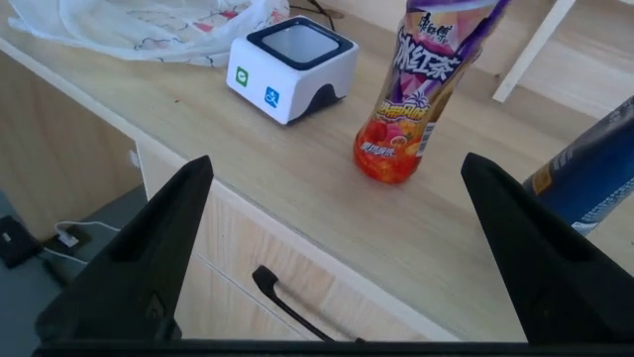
depth order pixel (97, 128) vs pixel (465, 146) - farther	pixel (97, 128)
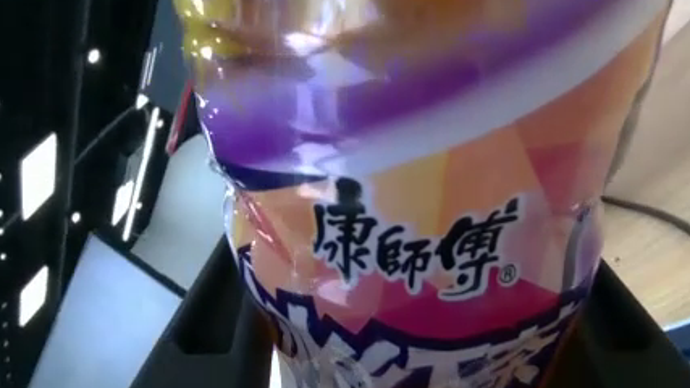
depth order pixel (21, 168) vs pixel (97, 168) - farther	pixel (97, 168)
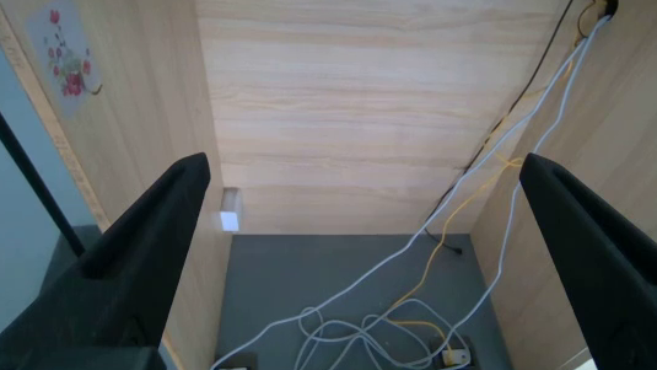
depth order pixel (219, 119) vs pixel (144, 95) - farther	pixel (219, 119)
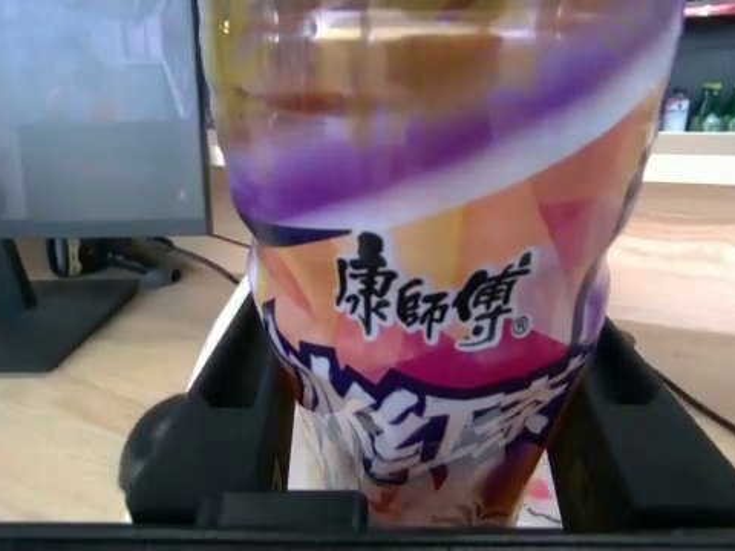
depth order pixel (273, 421) vs pixel (60, 438) - farther	pixel (60, 438)
